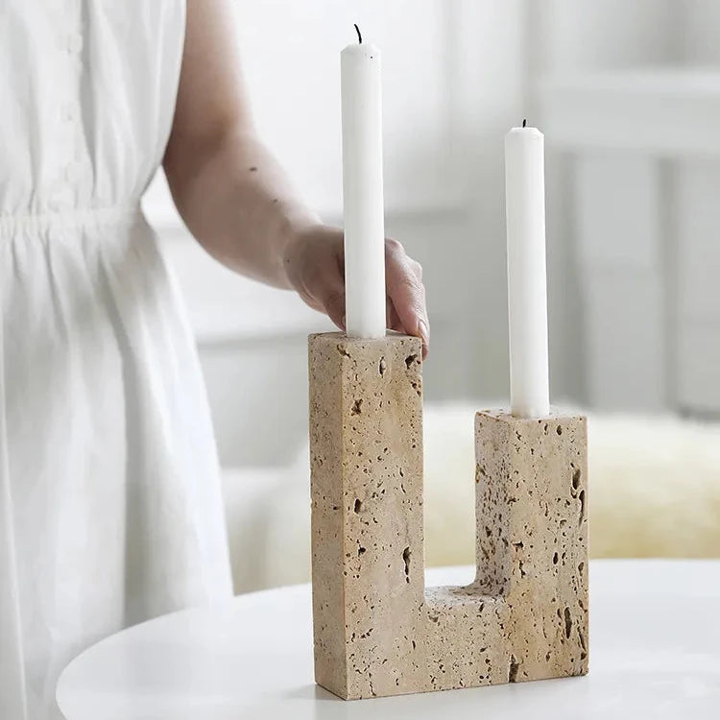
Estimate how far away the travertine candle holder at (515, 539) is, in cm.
169.9
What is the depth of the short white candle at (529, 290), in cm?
170.2
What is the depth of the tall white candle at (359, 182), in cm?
167.6
